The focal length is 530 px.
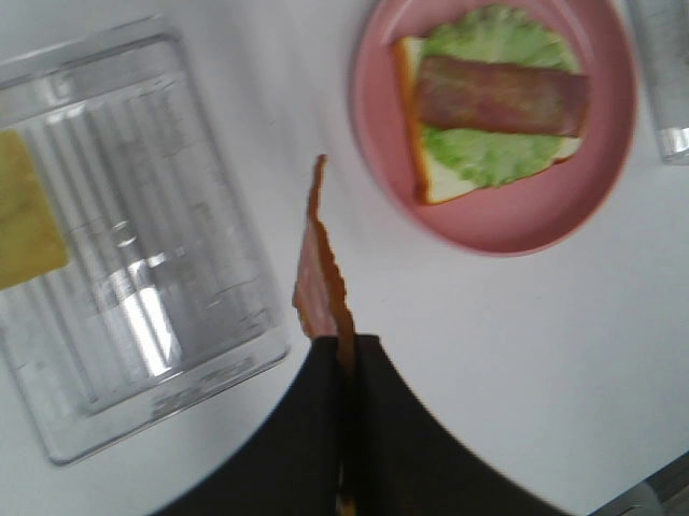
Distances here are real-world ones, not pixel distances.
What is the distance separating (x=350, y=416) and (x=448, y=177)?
10.41 inches

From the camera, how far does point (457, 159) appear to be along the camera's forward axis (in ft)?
1.136

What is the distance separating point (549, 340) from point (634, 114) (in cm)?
17.4

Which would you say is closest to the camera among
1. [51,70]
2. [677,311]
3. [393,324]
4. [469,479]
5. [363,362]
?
[469,479]

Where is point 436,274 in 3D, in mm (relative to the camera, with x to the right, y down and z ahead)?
(67, 29, 379)

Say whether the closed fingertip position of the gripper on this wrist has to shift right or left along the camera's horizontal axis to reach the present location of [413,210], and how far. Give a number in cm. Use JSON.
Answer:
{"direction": "right", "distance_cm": 4.8}

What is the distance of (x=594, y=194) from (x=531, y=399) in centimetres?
15.9

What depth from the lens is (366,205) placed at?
364 mm

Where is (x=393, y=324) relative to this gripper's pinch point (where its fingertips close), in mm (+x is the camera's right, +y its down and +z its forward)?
(36, 31, 251)

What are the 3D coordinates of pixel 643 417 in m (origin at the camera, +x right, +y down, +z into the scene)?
(0.241, 0.147, 0.431)

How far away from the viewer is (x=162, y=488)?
0.333 metres

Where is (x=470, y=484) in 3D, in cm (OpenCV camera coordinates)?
(1.6, 3.0, 6.5)

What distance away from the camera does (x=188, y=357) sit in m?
0.336

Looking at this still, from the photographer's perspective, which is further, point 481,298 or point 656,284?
point 656,284

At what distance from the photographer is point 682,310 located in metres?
0.440

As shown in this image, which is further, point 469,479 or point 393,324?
point 393,324

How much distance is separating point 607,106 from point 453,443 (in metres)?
0.380

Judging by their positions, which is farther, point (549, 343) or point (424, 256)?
point (549, 343)

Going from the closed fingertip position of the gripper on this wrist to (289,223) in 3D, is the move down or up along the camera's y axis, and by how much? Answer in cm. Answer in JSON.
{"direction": "up", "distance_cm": 3.9}

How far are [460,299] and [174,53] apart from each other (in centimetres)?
25.2

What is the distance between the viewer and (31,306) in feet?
1.024

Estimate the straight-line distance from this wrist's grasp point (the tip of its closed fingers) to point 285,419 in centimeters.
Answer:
3.9

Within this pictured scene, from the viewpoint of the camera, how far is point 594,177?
388 mm

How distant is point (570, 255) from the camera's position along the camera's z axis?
16.05 inches

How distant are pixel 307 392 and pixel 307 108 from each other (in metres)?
0.282

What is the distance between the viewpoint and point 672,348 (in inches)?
17.23

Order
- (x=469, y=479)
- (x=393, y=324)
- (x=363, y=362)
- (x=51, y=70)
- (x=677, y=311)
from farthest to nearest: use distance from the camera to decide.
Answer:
1. (x=677, y=311)
2. (x=393, y=324)
3. (x=51, y=70)
4. (x=363, y=362)
5. (x=469, y=479)
